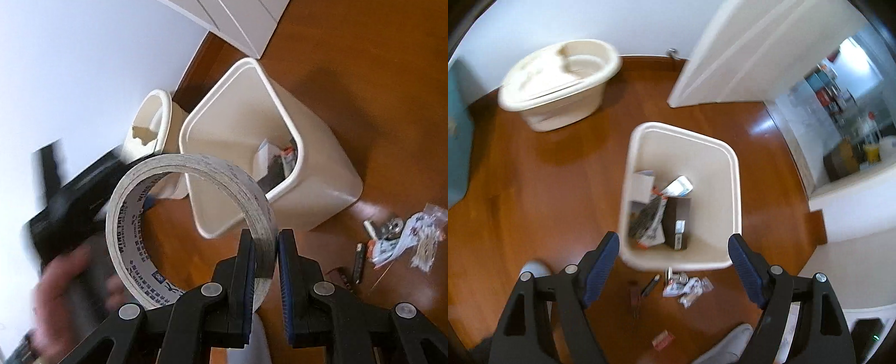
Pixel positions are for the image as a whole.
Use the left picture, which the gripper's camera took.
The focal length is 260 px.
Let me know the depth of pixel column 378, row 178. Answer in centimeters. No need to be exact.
~46 centimeters

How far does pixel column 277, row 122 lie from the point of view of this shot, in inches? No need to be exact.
~21 inches

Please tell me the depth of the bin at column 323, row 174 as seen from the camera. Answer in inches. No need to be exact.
~14 inches

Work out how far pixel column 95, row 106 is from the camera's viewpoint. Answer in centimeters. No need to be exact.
~84 centimeters

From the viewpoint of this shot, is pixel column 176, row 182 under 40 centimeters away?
nope

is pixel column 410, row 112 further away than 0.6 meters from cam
nope

